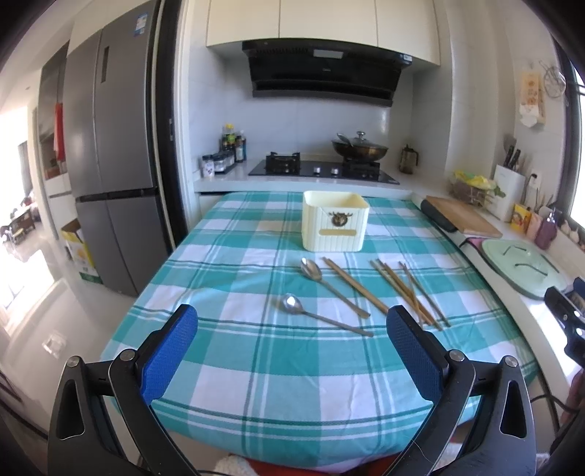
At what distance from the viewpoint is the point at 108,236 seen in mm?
1089

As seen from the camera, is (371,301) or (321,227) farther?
(321,227)

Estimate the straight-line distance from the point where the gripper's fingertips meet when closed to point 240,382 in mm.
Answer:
231

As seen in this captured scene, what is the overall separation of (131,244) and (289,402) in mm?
1285

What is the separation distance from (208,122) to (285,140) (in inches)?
21.10

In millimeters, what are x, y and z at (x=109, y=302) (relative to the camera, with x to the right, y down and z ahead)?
(-1364, 453, 1249)

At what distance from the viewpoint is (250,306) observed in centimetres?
41.4

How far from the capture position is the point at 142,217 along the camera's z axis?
1.004m

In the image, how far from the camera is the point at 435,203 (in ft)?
2.482

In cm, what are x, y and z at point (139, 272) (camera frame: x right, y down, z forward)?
(-96.0, 19.2, 119.7)

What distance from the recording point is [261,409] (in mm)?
238

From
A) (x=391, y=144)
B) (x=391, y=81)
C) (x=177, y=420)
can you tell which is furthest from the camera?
(x=391, y=144)

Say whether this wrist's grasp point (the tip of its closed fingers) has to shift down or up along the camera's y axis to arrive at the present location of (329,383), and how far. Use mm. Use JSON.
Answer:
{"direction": "down", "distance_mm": 168}

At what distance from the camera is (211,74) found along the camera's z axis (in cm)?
94.2

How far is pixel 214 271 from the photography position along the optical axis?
50.0cm

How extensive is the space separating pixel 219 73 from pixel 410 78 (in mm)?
1265

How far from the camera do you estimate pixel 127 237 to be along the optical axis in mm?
1075

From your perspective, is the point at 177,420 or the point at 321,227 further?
the point at 321,227

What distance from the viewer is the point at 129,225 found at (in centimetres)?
103.4

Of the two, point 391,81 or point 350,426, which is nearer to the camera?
point 350,426

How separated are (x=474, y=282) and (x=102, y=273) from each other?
2.098 m

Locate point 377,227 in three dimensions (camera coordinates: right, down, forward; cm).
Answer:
(29.1, -5.1, 72.0)

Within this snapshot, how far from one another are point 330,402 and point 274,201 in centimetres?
76.7

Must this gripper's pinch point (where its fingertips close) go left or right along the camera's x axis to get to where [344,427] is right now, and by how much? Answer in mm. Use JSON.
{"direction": "right", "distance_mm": 70}

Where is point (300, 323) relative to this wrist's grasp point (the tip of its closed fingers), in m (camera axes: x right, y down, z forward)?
(0.018, 0.108, 0.251)

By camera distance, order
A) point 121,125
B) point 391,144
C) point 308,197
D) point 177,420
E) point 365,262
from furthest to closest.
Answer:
1. point 391,144
2. point 121,125
3. point 308,197
4. point 365,262
5. point 177,420

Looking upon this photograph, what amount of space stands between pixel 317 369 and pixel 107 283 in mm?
1788
